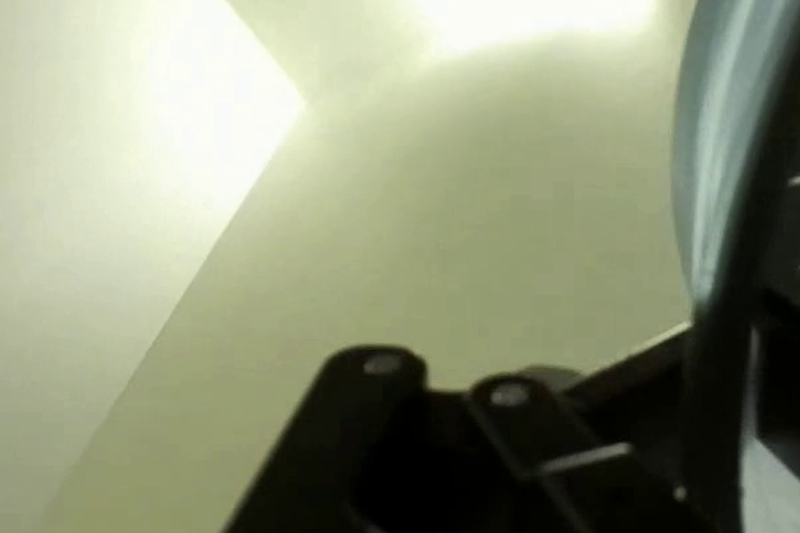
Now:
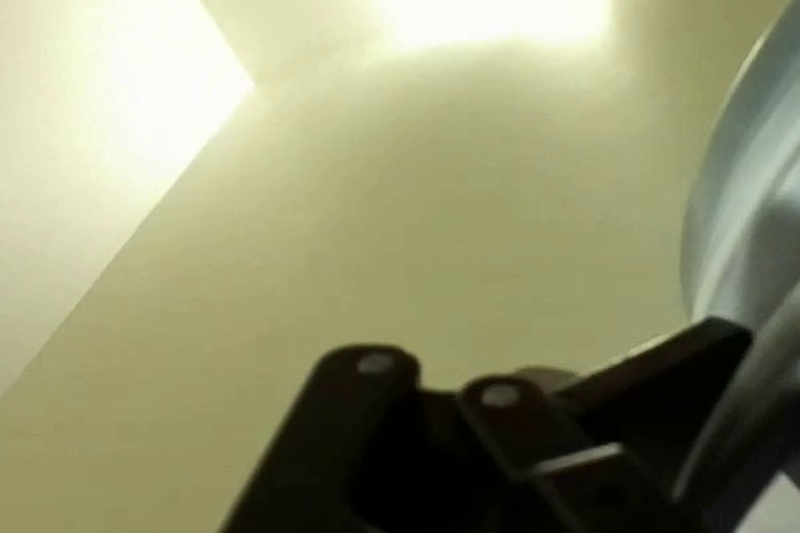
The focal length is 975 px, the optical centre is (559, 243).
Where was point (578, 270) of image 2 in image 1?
[666, 255]
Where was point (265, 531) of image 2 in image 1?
on the gripper
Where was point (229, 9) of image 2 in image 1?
[273, 31]
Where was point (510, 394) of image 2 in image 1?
on the gripper
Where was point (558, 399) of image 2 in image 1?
on the gripper
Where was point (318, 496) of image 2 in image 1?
on the gripper
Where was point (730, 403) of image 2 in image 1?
on the gripper
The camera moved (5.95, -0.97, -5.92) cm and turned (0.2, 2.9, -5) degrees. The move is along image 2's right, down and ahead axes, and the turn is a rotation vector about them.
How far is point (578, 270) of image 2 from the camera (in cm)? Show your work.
In image 1: (666, 255)
Lens distortion: small
With the camera's turn undone = (666, 255) rotated by (-0.2, -2.9, 5) degrees = (615, 265)
Shift in x = 615 - 578 = 37 px
Pixels from centre = 615 - 559 = 56 px
Depth = (focal length · move right - pixels from centre · move ahead) / shift = (975 · 5.95 - 56 · (-5.92)) / 37 = (5801.25 - (-331.52)) / 37 = 6132.77 / 37 = 165.8 cm
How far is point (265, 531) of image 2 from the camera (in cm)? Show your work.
In image 1: it moves with the camera, so can't triangulate
Estimated depth ≈ 9.7 cm
